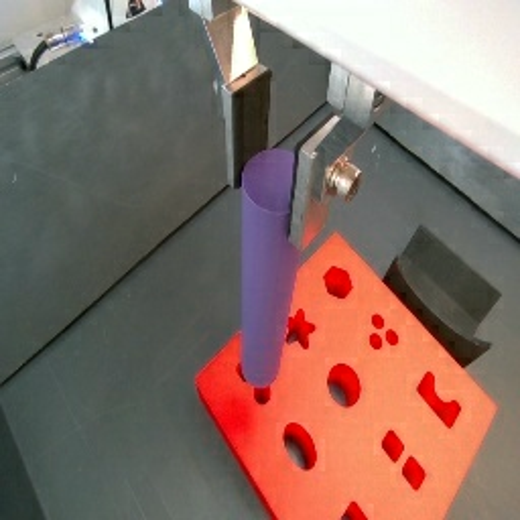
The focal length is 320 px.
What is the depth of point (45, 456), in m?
0.341
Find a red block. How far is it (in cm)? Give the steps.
Location: (435, 437)
Endpoints: (259, 493), (432, 335)
Apparent size = sqrt((432 - 259)^2 + (493 - 335)^2) = 234 px
True size: about 23.3 cm
Depth = focal length * true size / apparent size = 320 * 23.3 / 234 = 31.9 cm
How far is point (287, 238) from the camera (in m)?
0.157
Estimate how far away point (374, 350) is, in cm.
35.5
